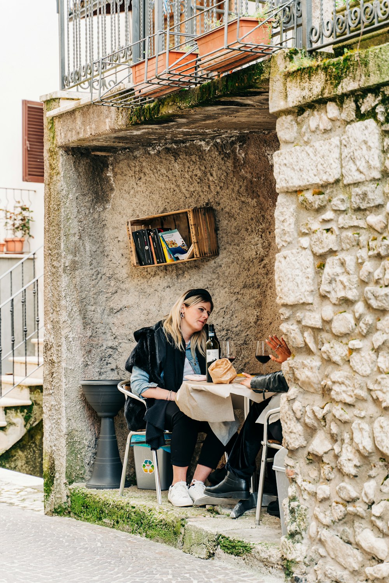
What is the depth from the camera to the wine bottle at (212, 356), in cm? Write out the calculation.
Edge pixels: (212, 324), (212, 382)
True size across the line of sight ≈ 37.7 cm
Size in the image = 382 − 324 = 58 px
Focal length ≈ 690 px
Distance from the camera = focal length × true size ÷ size in the image = 690 × 37.7 ÷ 58 = 448.5 cm
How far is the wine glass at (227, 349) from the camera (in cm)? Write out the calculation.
Edge pixels: (230, 340), (230, 362)
True size across the line of sight ≈ 13.8 cm
Size in the image = 362 − 340 = 22 px
Distance from the camera = focal length × true size ÷ size in the image = 690 × 13.8 ÷ 22 = 432.8 cm
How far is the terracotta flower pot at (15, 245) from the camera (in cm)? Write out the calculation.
Edge pixels: (4, 240), (24, 240)
True size across the line of sight ≈ 29.0 cm
Size in the image = 24 − 4 = 20 px
Distance from the camera = focal length × true size ÷ size in the image = 690 × 29.0 ÷ 20 = 1000.5 cm
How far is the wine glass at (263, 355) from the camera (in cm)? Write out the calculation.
Edge pixels: (267, 344), (263, 374)
True size across the line of sight ≈ 18.3 cm
Size in the image = √((267 − 263)² + (374 − 344)²) = 30 px
Distance from the camera = focal length × true size ÷ size in the image = 690 × 18.3 ÷ 30 = 420.9 cm
